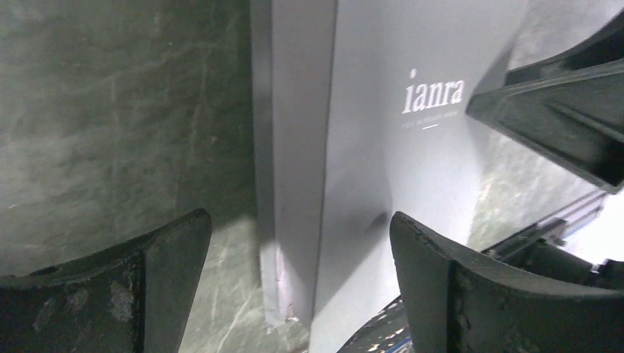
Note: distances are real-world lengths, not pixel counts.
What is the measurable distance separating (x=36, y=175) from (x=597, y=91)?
24.4 centimetres

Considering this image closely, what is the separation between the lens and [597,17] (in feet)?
1.01

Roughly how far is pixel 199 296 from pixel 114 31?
0.13 meters

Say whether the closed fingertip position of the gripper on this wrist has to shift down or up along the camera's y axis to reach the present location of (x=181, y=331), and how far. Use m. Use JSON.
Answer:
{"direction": "down", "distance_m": 0.040}

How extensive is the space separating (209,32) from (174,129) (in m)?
0.04

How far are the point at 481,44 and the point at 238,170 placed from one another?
138 millimetres

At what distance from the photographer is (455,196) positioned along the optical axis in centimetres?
20.0

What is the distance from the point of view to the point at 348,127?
0.12 metres

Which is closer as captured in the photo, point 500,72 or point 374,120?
point 374,120

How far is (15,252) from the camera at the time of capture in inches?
4.55

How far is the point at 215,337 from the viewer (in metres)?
0.18

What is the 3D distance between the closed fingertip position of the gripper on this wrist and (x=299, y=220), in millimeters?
12

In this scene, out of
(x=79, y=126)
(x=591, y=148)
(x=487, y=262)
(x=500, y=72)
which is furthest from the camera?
(x=500, y=72)

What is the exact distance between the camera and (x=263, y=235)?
0.17 meters

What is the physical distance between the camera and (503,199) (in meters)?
0.33

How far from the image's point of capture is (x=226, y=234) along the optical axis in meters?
0.16

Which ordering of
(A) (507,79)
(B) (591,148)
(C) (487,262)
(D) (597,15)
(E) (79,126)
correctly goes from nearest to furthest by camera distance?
(C) (487,262) < (E) (79,126) < (B) (591,148) < (A) (507,79) < (D) (597,15)

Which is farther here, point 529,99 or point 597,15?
point 597,15

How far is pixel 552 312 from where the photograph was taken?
49 millimetres

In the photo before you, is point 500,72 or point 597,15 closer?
point 500,72

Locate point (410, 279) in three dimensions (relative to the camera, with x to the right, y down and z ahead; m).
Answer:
(0.037, 0.037, 0.116)

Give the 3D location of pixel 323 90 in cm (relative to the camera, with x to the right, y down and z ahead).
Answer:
(0.4, -3.0, 10.8)

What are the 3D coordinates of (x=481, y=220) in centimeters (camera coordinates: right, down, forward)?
(17.3, 4.3, 32.1)

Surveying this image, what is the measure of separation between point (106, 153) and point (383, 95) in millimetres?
108

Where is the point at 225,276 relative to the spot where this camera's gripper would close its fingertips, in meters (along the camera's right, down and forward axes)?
(-0.040, 0.036, 0.022)

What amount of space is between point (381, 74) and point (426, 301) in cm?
8.0

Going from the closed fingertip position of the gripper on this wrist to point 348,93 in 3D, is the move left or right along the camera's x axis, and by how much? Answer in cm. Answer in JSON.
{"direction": "right", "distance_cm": 1.9}
